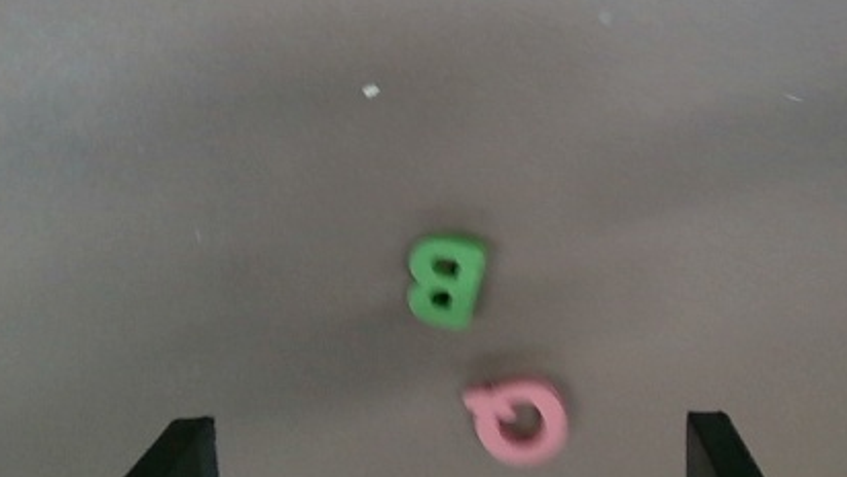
Measure the width of the pink letter from the image. -> 33 mm.
What's the camera's distance to the pink letter? -> 289 mm.
